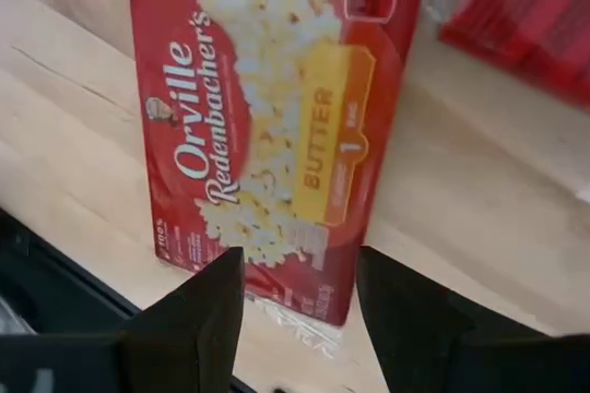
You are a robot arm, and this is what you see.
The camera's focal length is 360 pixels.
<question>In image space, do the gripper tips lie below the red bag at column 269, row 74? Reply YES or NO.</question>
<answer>YES.</answer>
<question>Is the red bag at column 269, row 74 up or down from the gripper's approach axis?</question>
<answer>Go up.</answer>
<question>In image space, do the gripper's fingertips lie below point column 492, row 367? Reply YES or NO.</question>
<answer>NO.</answer>
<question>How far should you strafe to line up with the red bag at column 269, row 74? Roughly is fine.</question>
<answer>Should be 1 cm to the left.</answer>
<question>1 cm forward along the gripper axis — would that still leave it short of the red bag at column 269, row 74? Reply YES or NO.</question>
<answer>YES.</answer>
